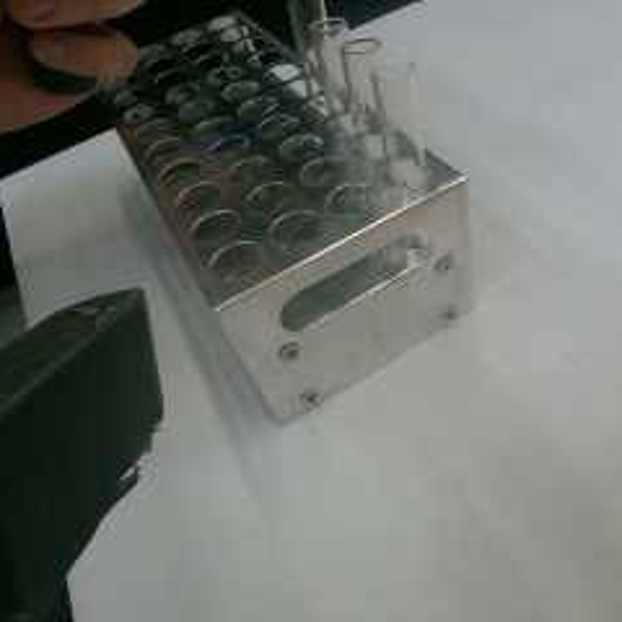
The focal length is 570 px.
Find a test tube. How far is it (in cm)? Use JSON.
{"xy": [395, 76], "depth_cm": 18.7}
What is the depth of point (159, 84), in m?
0.301
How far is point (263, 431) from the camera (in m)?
0.237
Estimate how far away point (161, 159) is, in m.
0.247
